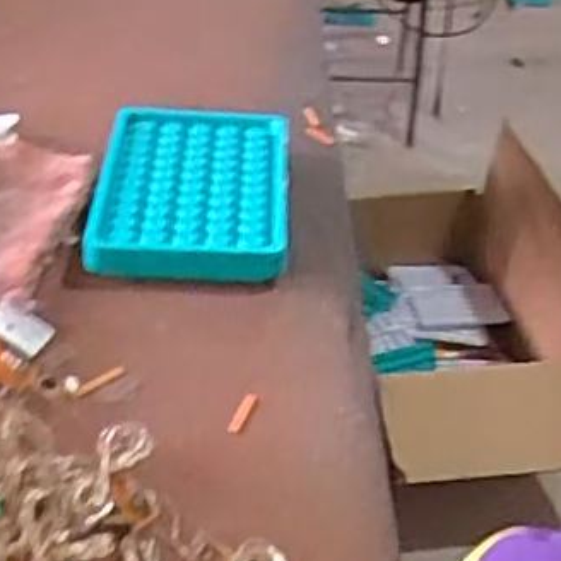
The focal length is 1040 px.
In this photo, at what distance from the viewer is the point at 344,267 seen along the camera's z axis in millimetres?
515

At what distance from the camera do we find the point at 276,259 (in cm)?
49.8

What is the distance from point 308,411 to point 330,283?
83mm

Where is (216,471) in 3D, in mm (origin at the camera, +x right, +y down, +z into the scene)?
(-25, 73, 406)

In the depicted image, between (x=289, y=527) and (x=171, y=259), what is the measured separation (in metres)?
0.16

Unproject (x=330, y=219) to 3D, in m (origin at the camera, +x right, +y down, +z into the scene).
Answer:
(0.026, -0.032, 0.545)

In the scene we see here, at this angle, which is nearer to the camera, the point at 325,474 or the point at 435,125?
the point at 325,474

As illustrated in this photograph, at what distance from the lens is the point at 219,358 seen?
0.47m

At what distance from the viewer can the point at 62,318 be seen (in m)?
0.47

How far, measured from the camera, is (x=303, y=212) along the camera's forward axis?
542 mm

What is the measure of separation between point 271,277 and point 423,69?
1668 millimetres

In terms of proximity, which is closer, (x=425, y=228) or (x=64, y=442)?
(x=64, y=442)

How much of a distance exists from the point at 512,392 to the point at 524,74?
48.38 inches

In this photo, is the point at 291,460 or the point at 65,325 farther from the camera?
the point at 65,325

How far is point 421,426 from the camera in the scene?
1243 mm

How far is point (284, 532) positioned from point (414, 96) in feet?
6.00

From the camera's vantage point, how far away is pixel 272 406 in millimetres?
444

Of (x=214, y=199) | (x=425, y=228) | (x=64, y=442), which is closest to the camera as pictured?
(x=64, y=442)

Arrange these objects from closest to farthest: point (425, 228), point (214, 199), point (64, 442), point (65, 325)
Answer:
point (64, 442) → point (65, 325) → point (214, 199) → point (425, 228)

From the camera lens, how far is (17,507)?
0.36 meters

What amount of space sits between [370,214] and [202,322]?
1.12 meters

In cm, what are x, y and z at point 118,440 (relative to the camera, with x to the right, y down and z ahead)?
(-6.1, 6.0, 39.3)

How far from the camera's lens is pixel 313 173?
22.76 inches
